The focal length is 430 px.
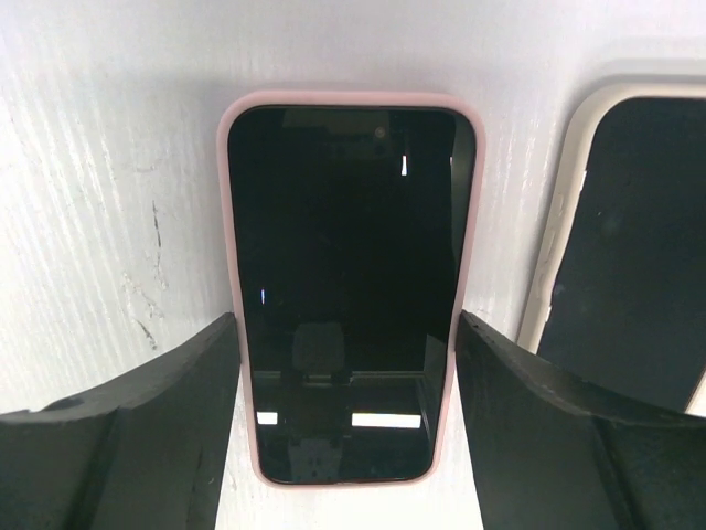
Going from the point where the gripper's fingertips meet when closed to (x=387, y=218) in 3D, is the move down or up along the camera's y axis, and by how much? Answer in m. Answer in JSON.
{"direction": "up", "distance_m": 0.033}

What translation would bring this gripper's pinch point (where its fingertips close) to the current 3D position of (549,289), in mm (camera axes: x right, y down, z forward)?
(71, -11, 2)

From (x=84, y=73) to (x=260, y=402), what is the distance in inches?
4.63

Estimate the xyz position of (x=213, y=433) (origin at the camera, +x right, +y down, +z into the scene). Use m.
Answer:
(-0.036, 0.042, 0.110)

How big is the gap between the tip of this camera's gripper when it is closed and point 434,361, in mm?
34

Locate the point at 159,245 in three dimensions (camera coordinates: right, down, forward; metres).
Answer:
(-0.066, -0.009, 0.145)

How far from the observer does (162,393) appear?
0.268ft

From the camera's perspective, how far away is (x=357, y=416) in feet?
0.53

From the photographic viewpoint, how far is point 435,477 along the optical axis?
8.11 inches

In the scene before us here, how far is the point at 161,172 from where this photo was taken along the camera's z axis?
0.14 metres

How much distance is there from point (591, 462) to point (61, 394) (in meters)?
0.19

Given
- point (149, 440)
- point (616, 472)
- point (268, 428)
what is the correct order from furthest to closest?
1. point (268, 428)
2. point (149, 440)
3. point (616, 472)

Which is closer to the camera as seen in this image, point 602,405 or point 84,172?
point 602,405

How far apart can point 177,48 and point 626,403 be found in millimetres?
137

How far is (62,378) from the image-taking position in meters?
0.17

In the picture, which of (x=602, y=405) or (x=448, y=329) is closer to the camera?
(x=602, y=405)

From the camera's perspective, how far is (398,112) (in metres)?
0.12

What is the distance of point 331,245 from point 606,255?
9.7cm

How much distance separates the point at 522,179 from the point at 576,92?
0.099ft

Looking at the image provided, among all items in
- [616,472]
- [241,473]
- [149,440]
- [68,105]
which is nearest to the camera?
[616,472]

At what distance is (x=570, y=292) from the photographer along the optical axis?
0.15 meters

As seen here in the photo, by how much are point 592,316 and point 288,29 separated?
0.469 ft

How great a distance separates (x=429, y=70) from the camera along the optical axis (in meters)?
0.13

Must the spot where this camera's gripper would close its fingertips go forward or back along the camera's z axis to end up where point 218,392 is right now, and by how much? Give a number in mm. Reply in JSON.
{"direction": "back", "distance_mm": 36}

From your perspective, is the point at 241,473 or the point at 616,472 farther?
the point at 241,473

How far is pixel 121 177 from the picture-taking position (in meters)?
0.13

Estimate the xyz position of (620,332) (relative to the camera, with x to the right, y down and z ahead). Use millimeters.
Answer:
(102, 24, 164)
